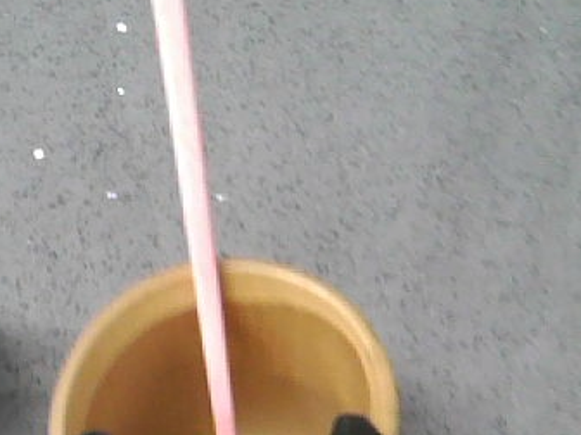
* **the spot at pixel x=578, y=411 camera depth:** 338 mm.
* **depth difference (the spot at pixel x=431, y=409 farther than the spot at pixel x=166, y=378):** 93 mm.
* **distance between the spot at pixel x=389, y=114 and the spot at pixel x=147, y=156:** 121 mm.
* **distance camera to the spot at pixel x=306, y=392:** 253 mm.
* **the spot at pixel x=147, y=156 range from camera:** 413 mm.
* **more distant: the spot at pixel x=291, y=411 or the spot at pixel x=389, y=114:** The spot at pixel x=389, y=114.
